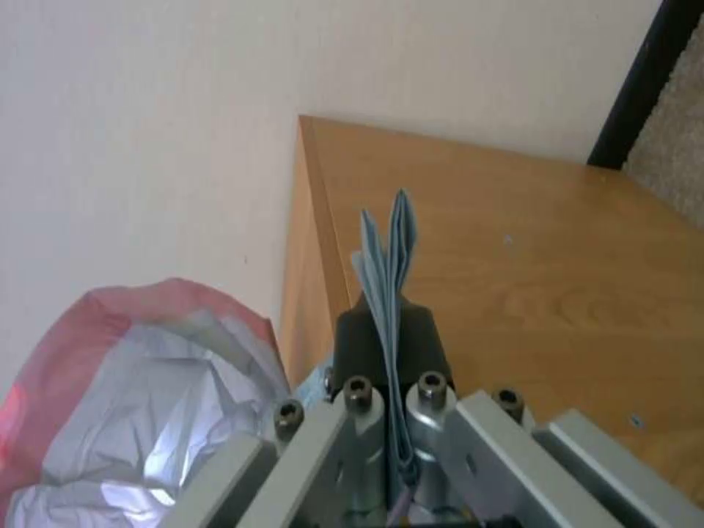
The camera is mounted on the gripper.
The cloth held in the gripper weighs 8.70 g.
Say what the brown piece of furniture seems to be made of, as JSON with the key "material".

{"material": "wood"}

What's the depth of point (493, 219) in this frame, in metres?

0.328 meters.

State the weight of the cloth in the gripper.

8.70 g

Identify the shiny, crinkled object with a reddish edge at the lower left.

It looks like a plastic or foil bag.

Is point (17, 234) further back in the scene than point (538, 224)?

Yes.

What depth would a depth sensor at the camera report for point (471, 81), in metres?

0.446 meters.

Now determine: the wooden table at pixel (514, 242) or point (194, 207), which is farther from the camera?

Point (194, 207).

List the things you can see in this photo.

A metal gripper holding a folded blue-grey cloth, a wooden piece of furniture, a silver and red bag, a pale wall and a bit of carpet are in view.

